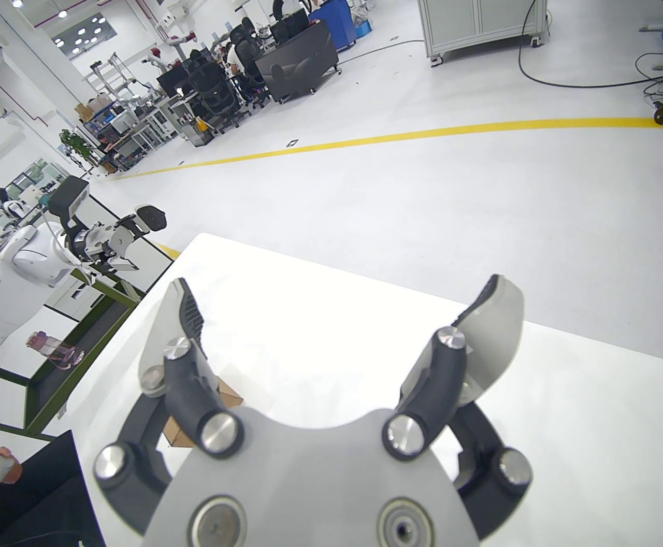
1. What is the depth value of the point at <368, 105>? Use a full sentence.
The distance between the lens and the point at <368, 105> is 254.5 centimeters.
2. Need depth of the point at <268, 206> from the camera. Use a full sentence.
Seen from the camera, the point at <268, 206> lies at a depth of 203.8 centimeters.
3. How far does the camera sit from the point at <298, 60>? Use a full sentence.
The range from the camera to the point at <298, 60> is 307.3 centimeters.
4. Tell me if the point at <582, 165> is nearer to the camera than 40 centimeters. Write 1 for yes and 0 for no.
0
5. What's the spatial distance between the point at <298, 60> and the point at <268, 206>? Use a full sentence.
As the crow flies, the point at <298, 60> to the point at <268, 206> is 235.9 centimeters.
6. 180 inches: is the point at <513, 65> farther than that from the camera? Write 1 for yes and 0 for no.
0
